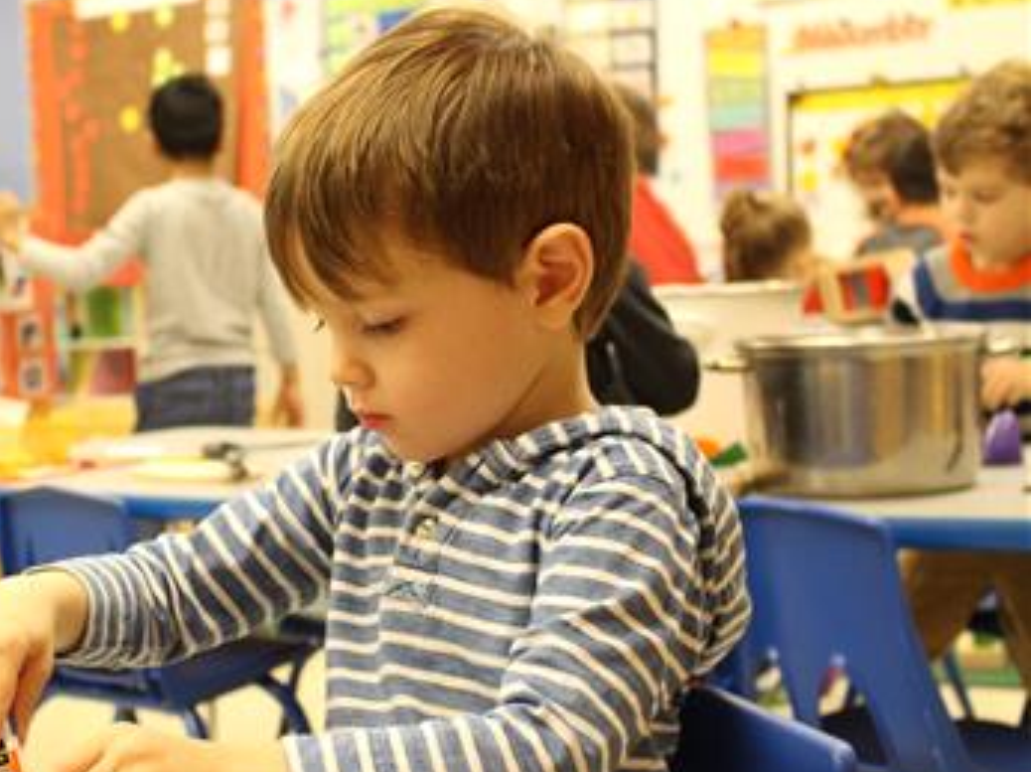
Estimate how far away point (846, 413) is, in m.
1.961
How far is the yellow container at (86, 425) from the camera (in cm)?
301.3
